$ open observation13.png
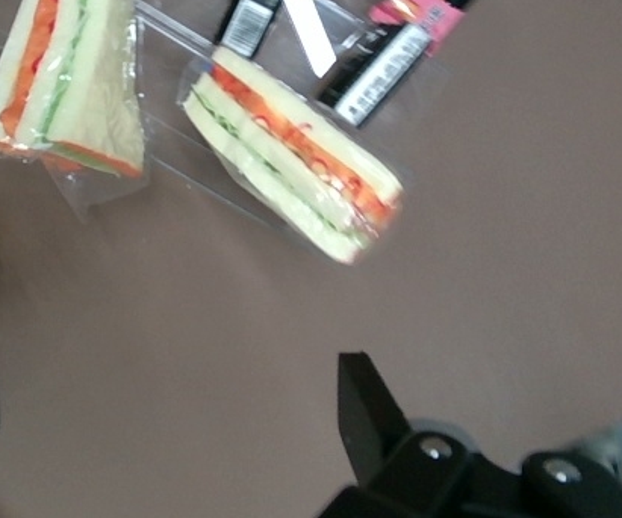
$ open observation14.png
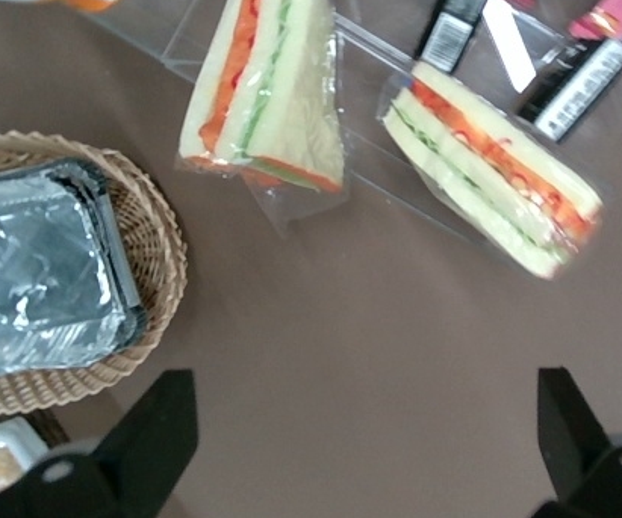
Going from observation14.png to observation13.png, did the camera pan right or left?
right

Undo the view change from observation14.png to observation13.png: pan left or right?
left

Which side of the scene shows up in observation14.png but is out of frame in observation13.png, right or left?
left

